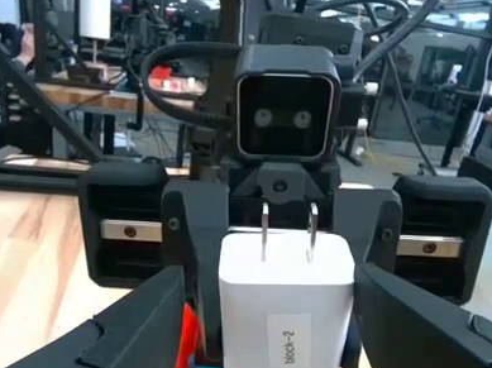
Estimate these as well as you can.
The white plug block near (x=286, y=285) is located 5 millimeters from the end effector's fingertips.
